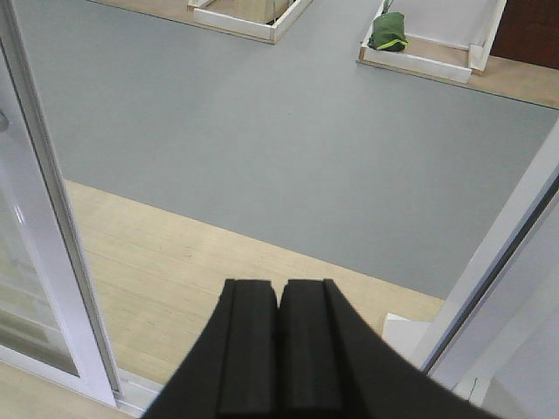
Of the point at x=472, y=310 and the point at x=265, y=155, the more remote from the camera is the point at x=265, y=155.
Of the point at x=478, y=38 and the point at x=86, y=152, the camera is farther from the point at x=478, y=38.
The picture puts the point at x=206, y=337 at a depth of 0.09 m.
The camera's distance to the point at x=244, y=140 comes out to 1.83 m.
The depth of the point at x=116, y=392 is 0.95 m.
The Euclidean distance from the point at x=265, y=155 to the point at x=206, y=337 measures 1.69 m.
